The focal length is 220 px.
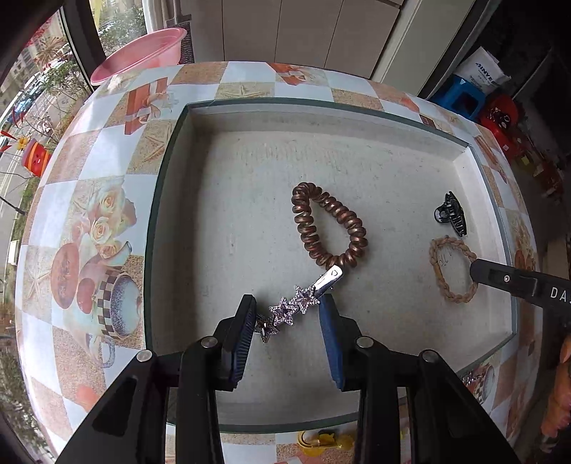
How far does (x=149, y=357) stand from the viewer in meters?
0.062

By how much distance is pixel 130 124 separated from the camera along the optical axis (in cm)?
15.3

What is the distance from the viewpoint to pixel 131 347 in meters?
0.108

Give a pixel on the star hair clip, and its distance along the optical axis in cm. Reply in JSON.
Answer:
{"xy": [303, 300], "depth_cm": 12.4}

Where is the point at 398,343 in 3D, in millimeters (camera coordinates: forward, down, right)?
(128, 69, 77)

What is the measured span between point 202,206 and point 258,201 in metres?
0.039

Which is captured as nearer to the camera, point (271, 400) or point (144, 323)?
point (144, 323)

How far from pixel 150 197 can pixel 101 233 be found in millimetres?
50

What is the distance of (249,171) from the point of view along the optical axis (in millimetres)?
153

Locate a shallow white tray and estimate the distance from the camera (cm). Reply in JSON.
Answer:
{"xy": [357, 121], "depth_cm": 16.0}

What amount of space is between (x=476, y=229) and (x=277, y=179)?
8.22 inches

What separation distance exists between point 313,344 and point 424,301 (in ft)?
0.296

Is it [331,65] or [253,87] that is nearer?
[253,87]

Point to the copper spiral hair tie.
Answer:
(327, 228)

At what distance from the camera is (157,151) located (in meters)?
0.151

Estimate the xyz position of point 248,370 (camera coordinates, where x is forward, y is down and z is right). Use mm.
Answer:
(115, 75, -23)

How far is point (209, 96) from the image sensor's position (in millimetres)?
179

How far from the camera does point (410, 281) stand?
0.141m

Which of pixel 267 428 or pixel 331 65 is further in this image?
pixel 331 65

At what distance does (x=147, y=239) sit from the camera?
0.325 ft
